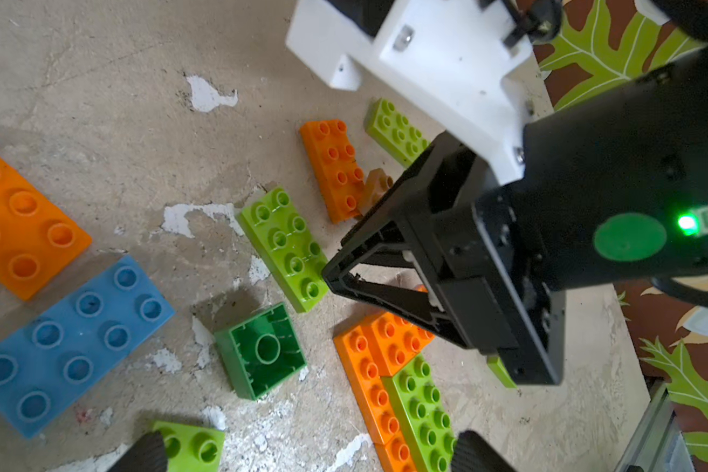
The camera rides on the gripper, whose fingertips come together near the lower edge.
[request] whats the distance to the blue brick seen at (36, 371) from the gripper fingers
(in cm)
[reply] 10.5 centimeters
